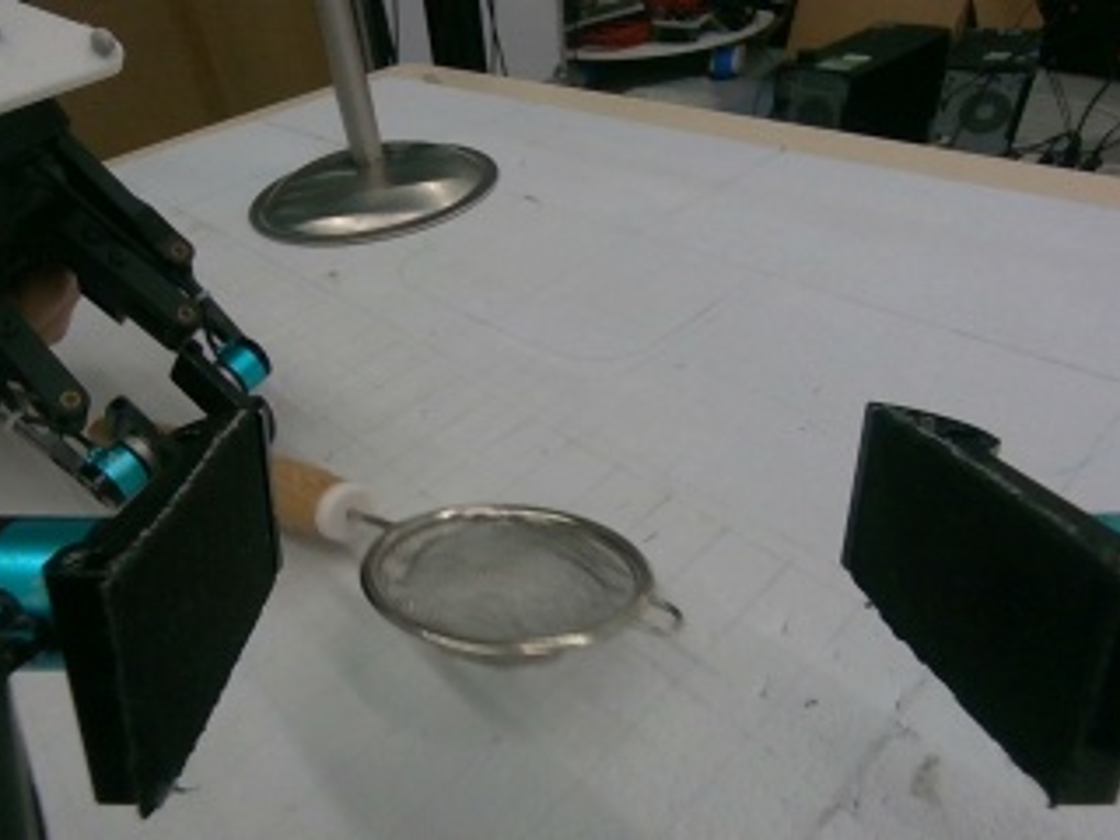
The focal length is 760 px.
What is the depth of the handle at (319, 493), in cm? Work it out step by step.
True size ~ 1.8 cm
Opposite edges: (314, 534), (323, 471)
Size in the image = sqrt((323 - 314)**2 + (534 - 471)**2) = 64 px
Distance from the camera = focal length * true size / size in the image = 760 * 1.8 / 64 = 21.4 cm
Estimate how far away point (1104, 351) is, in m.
0.249
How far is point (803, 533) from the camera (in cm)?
20.6
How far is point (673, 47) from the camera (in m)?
2.643
